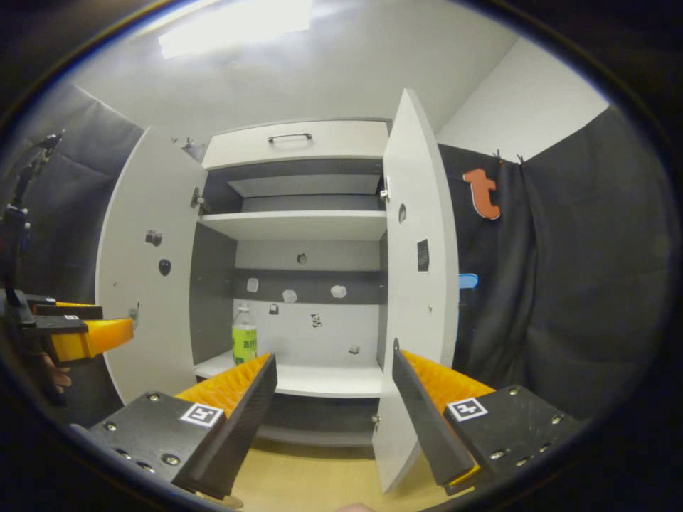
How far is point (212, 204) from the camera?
1.737 ft

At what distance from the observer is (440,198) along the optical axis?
209mm

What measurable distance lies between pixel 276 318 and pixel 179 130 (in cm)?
229.9

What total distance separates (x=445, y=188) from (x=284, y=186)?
1.826ft

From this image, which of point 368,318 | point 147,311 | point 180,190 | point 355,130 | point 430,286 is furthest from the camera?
point 368,318

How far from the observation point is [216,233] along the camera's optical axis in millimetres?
579

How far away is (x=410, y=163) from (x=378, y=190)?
1.310 feet

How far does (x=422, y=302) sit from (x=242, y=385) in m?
0.216

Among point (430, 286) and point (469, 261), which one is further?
point (469, 261)

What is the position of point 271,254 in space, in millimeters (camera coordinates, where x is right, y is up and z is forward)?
(-230, 5, 725)

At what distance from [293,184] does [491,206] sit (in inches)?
33.08

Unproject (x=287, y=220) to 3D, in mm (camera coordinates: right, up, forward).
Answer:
(-124, 95, 511)

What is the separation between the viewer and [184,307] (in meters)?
0.415

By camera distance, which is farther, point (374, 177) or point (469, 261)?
point (469, 261)

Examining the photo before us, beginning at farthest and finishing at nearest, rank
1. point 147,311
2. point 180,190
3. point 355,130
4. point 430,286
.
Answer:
point 355,130 → point 180,190 → point 147,311 → point 430,286

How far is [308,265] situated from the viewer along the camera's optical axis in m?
0.724

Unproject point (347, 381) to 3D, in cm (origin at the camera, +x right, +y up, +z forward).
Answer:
(1.9, -36.4, 50.3)

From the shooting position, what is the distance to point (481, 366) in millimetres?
759

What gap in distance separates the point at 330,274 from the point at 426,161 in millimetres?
542

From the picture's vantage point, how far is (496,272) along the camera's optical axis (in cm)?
80.7

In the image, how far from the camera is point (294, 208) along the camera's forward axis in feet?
2.449

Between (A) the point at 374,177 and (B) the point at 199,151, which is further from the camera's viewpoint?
(B) the point at 199,151

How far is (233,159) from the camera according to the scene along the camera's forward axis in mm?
489
